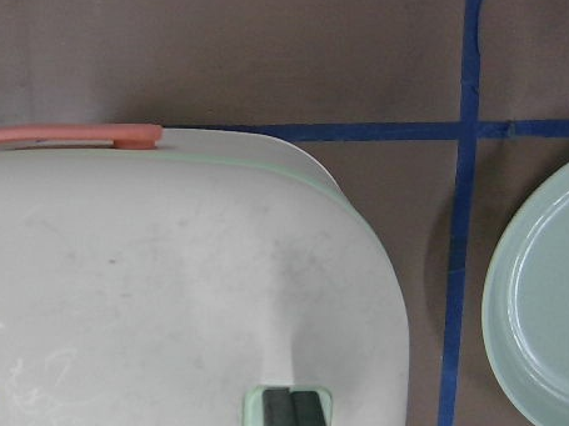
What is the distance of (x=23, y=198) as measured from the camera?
0.521 ft

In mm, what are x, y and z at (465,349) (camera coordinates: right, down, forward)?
(112, 84, 364)

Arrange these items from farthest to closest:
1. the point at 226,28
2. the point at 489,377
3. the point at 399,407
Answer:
the point at 489,377
the point at 226,28
the point at 399,407

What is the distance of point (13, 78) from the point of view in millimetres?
325

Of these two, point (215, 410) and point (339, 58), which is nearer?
point (215, 410)

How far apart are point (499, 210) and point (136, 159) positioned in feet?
0.797

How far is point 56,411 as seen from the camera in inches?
6.57

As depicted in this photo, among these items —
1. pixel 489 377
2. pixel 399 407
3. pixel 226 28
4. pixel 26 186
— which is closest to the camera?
pixel 26 186

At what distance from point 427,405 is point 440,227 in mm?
117

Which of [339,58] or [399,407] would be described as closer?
[399,407]

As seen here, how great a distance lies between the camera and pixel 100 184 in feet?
0.527

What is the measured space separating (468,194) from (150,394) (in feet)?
0.772

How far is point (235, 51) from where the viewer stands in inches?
12.68

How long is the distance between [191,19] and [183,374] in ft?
0.713

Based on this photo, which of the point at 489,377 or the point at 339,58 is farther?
the point at 489,377

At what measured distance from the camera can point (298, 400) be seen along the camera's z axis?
0.152 m

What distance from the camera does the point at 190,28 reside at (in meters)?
0.319

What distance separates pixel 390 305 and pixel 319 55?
18.8 cm

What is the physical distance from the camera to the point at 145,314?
0.162 meters

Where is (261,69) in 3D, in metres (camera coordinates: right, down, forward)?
(-0.013, -0.081, 0.324)

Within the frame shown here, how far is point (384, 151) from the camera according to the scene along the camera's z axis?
33.5 centimetres

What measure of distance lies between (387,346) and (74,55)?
248 millimetres

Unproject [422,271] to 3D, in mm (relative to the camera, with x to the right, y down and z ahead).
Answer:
(82, 35, 352)
